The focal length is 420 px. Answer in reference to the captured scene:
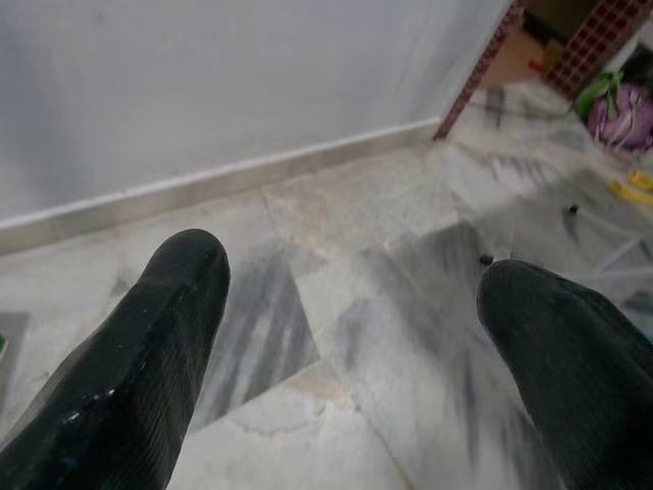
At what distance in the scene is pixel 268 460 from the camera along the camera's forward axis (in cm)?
75.1

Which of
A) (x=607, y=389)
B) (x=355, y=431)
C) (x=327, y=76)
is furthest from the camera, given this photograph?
(x=327, y=76)

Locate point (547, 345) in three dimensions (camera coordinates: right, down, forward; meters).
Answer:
(0.040, 0.019, 0.077)

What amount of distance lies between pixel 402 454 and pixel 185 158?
30.17 inches

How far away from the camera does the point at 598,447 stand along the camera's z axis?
65 millimetres

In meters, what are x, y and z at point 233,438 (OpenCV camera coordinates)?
(-0.176, 0.355, 0.754)

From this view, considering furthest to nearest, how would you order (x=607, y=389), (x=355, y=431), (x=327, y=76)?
1. (x=327, y=76)
2. (x=355, y=431)
3. (x=607, y=389)

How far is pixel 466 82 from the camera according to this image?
126.3 centimetres

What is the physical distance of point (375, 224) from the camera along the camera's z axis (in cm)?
113.8

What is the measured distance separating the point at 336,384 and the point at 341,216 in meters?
0.446

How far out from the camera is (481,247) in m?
1.195

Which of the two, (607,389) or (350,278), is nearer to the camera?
(607,389)

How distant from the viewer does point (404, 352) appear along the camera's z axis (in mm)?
941

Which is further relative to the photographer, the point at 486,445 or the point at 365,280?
the point at 365,280

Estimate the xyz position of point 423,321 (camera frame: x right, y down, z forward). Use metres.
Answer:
(0.227, 0.186, 1.002)

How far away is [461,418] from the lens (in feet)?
2.924

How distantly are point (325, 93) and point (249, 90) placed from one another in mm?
210

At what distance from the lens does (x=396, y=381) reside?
35.40 inches

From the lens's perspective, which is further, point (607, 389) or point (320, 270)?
point (320, 270)

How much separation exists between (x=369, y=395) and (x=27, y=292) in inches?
27.95

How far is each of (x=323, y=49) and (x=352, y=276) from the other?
51.8 centimetres

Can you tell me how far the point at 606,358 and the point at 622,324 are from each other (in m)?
0.010

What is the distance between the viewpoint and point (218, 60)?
30.66 inches
